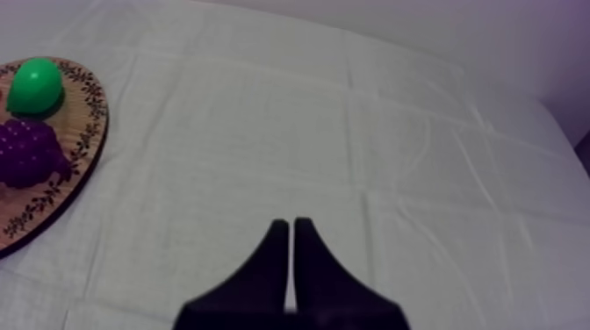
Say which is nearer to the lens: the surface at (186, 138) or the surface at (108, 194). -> The surface at (108, 194)
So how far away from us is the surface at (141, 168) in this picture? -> Around 31.0 centimetres
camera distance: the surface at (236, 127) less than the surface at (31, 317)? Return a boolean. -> False
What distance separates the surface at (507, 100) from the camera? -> Around 60.2 centimetres
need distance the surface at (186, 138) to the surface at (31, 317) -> Around 24.0 centimetres
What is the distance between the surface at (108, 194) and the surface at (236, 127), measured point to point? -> Around 16.0 centimetres
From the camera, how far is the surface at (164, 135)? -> Around 34.5 centimetres
